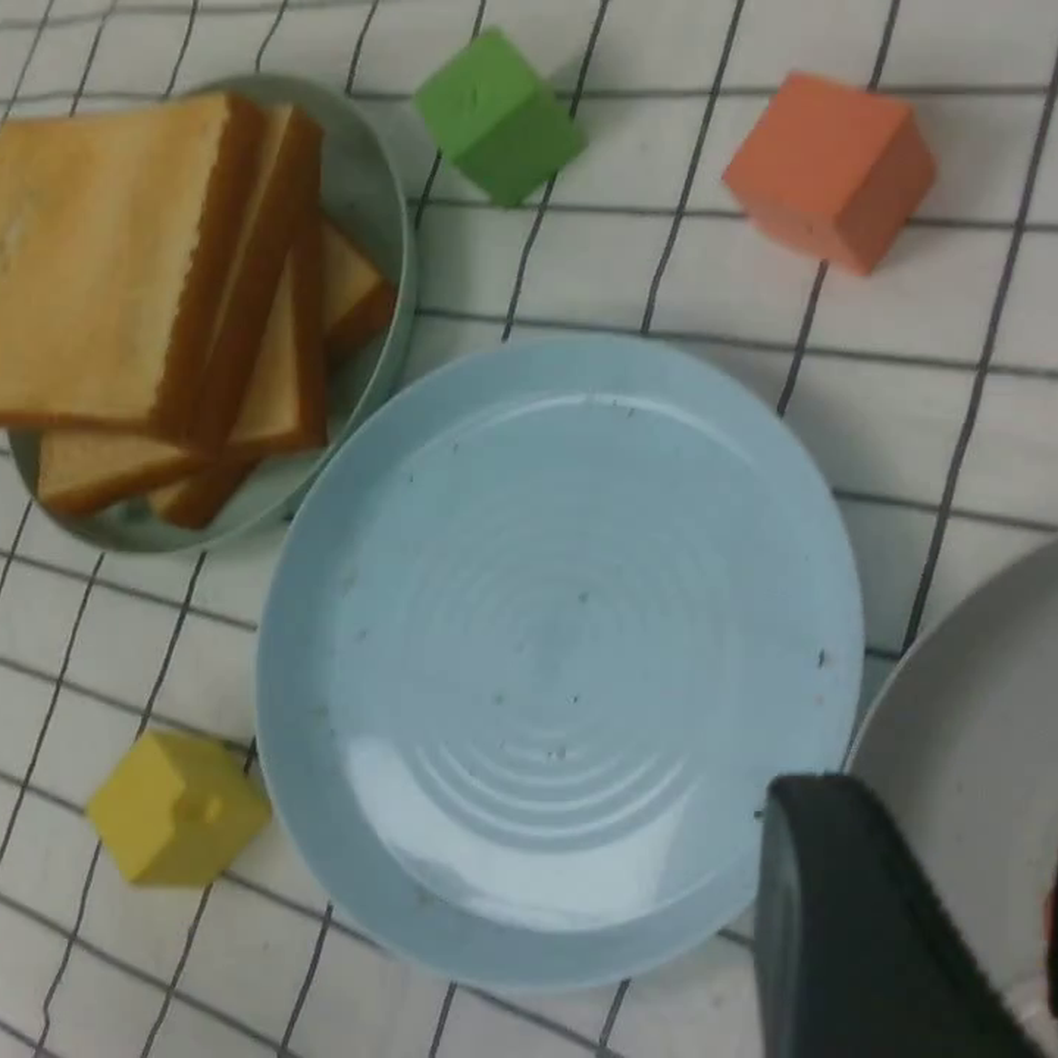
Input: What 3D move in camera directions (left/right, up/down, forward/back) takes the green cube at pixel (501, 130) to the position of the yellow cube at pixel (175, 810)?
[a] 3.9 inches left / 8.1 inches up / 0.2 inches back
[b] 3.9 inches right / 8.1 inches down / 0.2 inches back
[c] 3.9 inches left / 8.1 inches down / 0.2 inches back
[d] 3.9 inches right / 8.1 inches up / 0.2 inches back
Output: [c]
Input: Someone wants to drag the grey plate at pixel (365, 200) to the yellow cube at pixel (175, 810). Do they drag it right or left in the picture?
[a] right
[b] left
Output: [b]
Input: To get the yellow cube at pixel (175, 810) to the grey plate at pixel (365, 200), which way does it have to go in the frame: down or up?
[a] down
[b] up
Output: [b]
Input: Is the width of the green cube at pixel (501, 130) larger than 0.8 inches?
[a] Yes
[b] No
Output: [a]
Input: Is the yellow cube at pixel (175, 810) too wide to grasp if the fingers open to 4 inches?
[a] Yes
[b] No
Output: [b]
